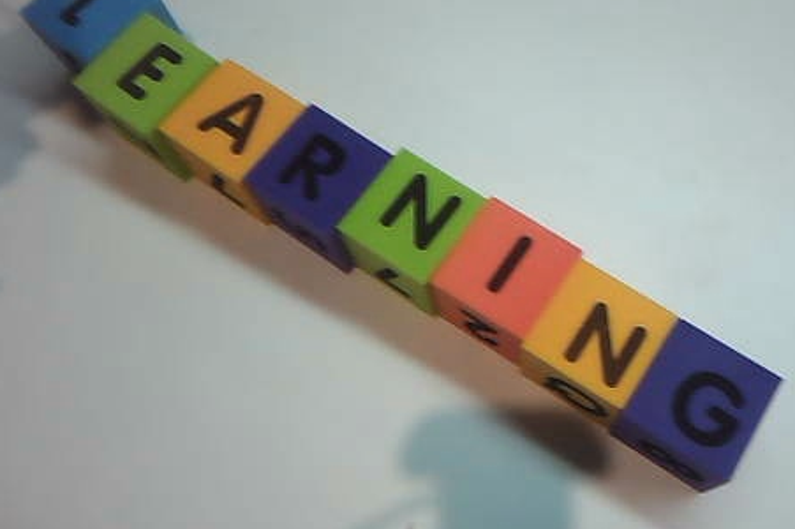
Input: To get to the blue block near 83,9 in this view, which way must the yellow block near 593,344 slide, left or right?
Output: Left.
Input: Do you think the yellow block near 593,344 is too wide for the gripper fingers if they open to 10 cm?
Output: No.
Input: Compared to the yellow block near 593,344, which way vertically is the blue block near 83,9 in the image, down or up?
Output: Up.
